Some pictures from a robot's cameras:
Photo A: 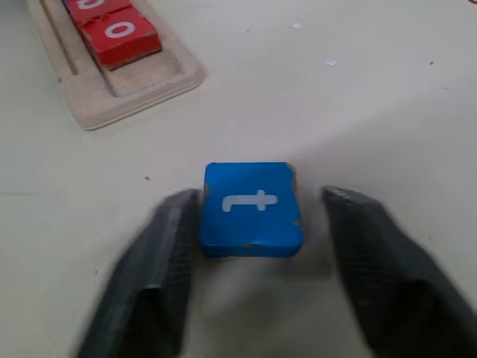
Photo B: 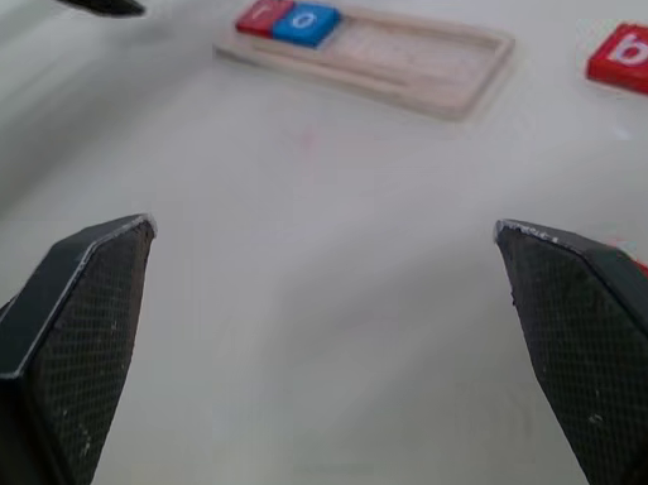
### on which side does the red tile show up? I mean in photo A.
left

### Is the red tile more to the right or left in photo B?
right

